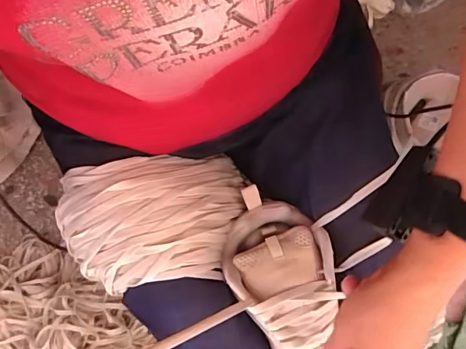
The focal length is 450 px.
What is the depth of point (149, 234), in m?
0.41
